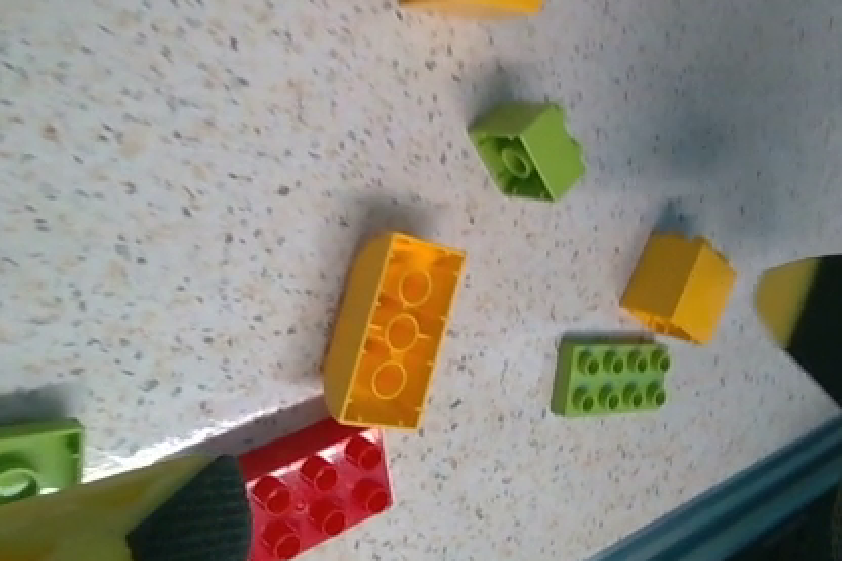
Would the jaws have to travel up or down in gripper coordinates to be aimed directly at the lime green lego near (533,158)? Down
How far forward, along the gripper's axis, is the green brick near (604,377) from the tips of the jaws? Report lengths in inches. About 8.3 inches
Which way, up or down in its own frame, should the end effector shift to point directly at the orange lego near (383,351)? Down
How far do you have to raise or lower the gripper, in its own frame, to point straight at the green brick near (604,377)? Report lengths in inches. Down: 6.0 inches
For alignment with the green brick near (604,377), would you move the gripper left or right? Right
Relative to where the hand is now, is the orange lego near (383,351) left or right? Left
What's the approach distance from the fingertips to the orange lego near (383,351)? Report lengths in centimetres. About 14.4 centimetres
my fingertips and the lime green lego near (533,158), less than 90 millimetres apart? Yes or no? No
